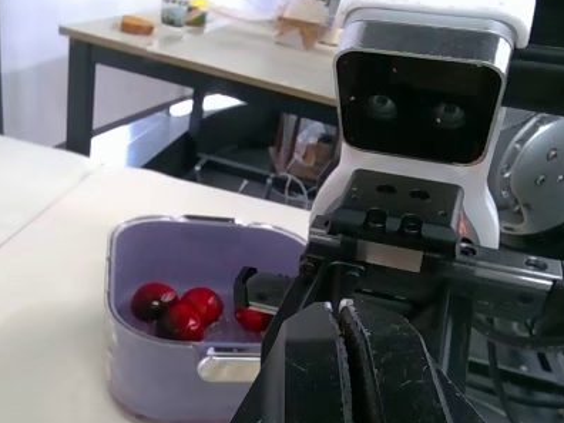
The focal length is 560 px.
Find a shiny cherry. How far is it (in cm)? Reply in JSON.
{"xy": [202, 299], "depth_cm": 39.8}
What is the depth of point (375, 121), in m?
0.147
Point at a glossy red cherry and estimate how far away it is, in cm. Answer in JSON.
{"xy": [155, 298], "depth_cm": 38.4}
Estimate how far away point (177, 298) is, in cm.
39.3
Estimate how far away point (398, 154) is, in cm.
15.6
